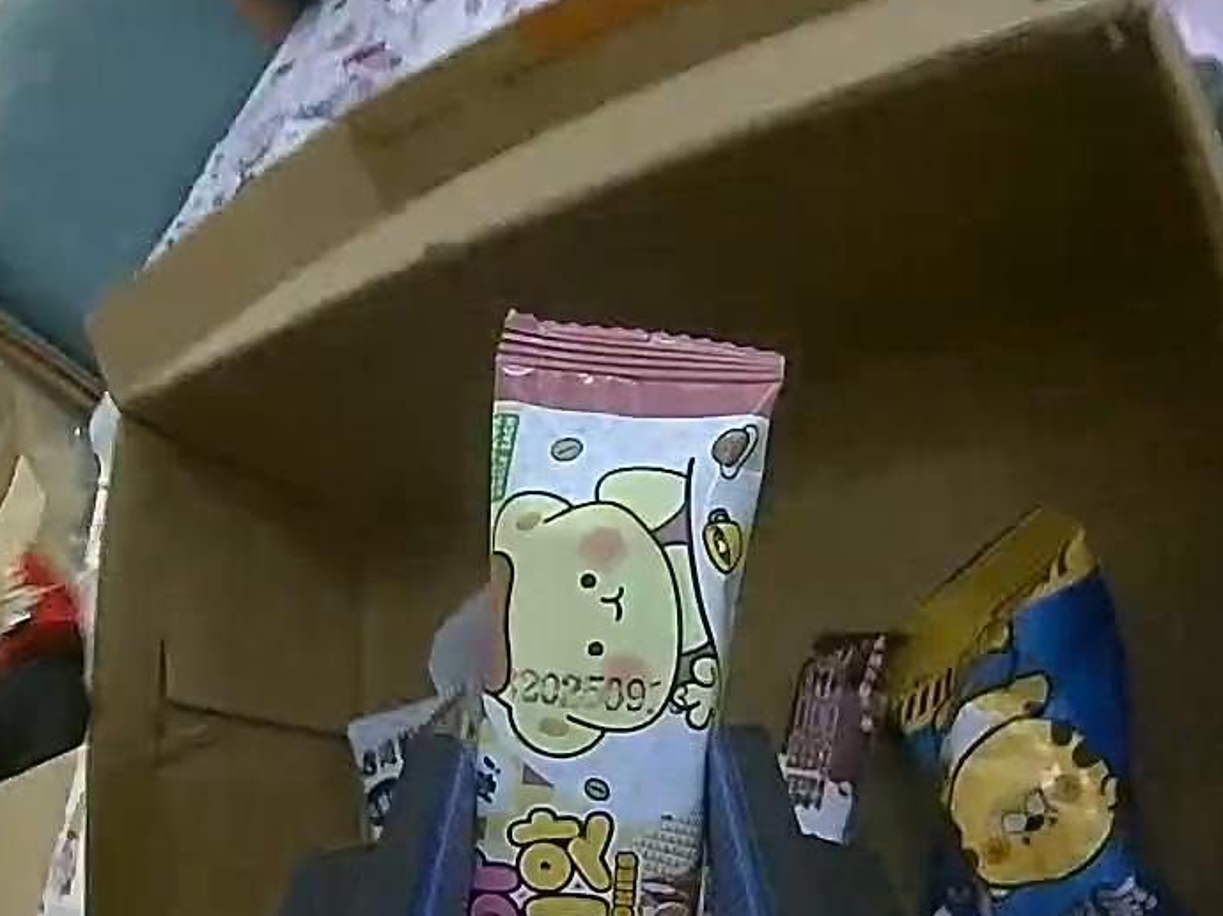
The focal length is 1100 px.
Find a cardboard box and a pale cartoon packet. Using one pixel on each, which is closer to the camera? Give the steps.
Cardboard box: at (883, 126), depth ≈ 19.4 cm
Pale cartoon packet: at (628, 438), depth ≈ 12.3 cm
Depths: 12.3 < 19.4
Closer: pale cartoon packet
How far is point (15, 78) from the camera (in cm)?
59.4
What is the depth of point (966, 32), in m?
0.179
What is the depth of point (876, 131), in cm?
19.5
